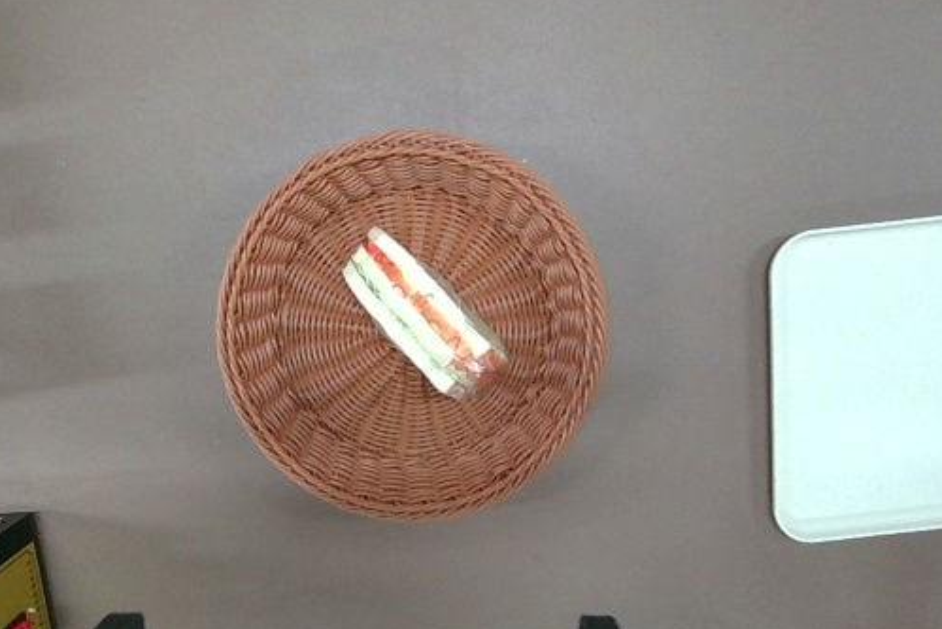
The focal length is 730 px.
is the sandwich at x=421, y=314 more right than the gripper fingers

Yes

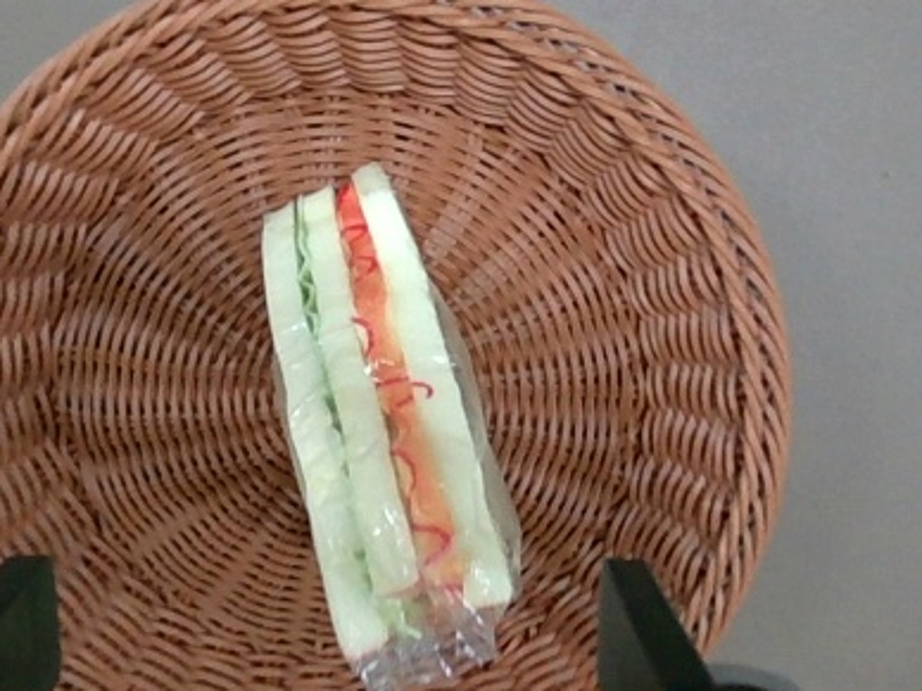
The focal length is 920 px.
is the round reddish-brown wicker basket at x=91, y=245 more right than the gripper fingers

No

